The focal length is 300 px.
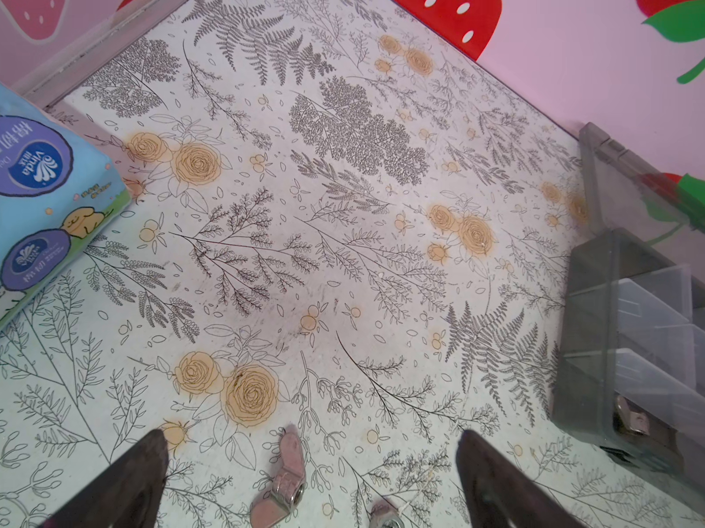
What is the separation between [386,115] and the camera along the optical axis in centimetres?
34.6

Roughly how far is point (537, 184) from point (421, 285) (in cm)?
22.4

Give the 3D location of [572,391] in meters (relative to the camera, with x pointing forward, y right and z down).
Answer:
(0.284, 0.191, 0.106)

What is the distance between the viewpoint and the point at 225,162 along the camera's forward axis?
0.254 meters

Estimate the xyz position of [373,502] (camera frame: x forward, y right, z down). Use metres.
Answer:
(0.213, 0.014, 0.162)

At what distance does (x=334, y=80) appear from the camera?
1.096 feet

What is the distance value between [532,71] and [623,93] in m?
0.111

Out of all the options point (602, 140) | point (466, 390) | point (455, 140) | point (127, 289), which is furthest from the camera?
point (602, 140)

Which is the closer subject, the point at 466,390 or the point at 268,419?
the point at 268,419

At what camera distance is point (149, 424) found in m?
0.175

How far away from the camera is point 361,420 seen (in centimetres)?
22.8

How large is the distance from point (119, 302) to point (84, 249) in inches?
1.80

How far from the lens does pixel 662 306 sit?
0.307 metres

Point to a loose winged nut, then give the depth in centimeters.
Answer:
[284, 480], 18.3 centimeters

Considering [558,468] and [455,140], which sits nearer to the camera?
[558,468]

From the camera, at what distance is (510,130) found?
0.417 metres

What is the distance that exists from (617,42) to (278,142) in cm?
42.8

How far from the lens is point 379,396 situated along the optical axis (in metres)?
0.239
